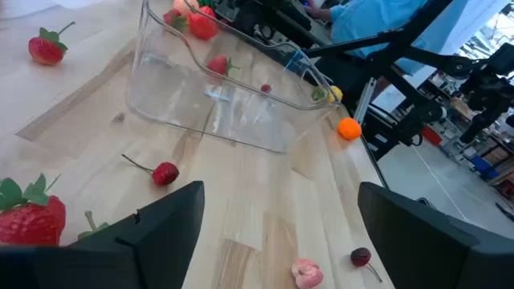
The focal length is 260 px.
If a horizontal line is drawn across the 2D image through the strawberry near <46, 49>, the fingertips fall below it.
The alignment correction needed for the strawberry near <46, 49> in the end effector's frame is 19 cm to the left and 6 cm up.
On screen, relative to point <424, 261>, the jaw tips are higher.
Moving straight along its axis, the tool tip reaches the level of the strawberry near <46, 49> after 13 cm.
